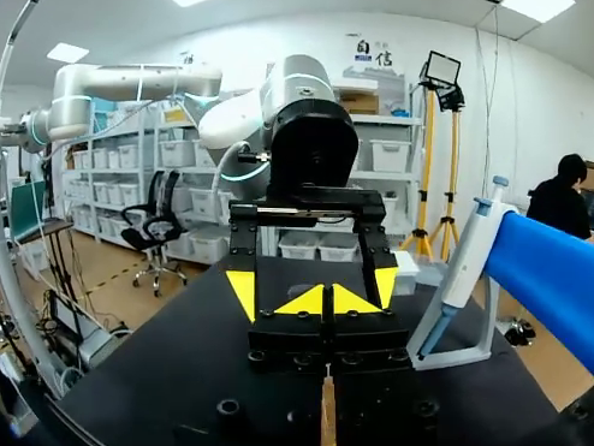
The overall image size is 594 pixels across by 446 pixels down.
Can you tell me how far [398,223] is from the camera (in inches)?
76.68

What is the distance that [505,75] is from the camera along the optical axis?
165.5cm

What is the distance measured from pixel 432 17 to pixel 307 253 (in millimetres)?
2668

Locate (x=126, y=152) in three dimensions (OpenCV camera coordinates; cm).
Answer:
(-186.4, -68.7, 220.8)

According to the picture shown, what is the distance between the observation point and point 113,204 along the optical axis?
2416 millimetres

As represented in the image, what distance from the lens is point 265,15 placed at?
6.645 ft

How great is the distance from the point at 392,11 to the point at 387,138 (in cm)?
140.3

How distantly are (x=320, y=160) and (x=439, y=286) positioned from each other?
0.24m

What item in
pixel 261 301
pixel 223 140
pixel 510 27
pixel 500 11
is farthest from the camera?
pixel 510 27

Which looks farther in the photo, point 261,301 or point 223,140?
point 261,301

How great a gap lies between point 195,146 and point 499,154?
2.95 meters

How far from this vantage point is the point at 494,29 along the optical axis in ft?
4.76

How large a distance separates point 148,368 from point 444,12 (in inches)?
120.25

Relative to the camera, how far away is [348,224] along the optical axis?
6.156 feet

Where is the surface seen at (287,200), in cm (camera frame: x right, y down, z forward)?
(-0.8, -2.0, 21.8)

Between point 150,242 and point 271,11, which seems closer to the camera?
point 150,242

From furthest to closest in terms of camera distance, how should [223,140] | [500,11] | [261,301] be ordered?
1. [500,11]
2. [261,301]
3. [223,140]

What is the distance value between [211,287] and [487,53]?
10.118 ft

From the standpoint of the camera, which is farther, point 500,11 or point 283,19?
point 283,19

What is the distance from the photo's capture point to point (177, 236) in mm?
1910

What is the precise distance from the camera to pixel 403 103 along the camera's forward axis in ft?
6.59

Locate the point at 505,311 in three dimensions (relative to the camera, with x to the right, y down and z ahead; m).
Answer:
(1.551, 0.752, 1.369)

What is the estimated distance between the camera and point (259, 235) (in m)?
2.13
